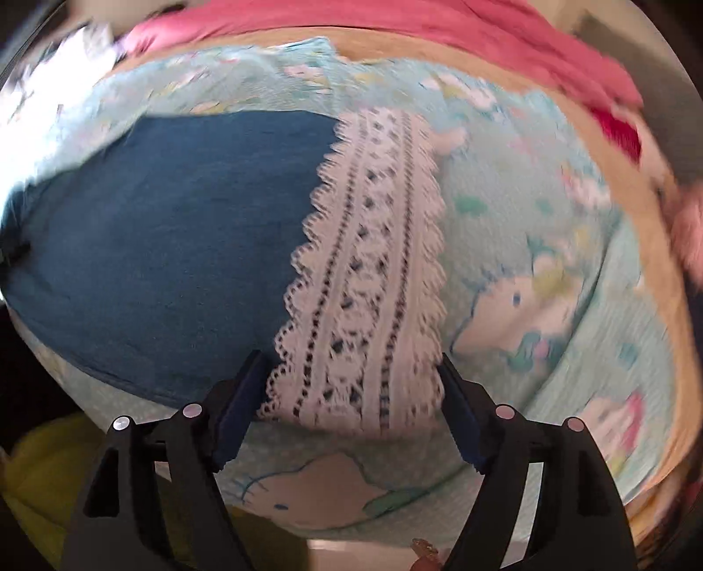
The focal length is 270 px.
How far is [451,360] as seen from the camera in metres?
0.110

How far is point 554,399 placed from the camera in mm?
98

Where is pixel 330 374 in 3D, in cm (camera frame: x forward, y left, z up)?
(9.0, 0.6, -2.9)

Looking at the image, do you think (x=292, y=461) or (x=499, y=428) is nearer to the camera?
(x=499, y=428)

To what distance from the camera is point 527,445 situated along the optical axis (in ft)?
0.177

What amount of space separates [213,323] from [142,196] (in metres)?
0.122

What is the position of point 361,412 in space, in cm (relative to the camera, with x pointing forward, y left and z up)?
(8.4, -0.4, -4.2)

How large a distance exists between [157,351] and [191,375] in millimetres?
24

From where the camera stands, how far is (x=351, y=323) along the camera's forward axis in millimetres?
99

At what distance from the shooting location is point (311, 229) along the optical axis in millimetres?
124

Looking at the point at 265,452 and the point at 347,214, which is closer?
the point at 265,452

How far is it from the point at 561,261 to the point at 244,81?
36.7 centimetres

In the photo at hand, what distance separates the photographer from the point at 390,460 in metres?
0.093

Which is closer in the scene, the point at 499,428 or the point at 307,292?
the point at 499,428

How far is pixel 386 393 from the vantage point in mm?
86

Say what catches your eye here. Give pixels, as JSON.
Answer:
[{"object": "white lace cuff", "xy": [364, 264]}]

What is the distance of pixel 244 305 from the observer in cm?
11.1
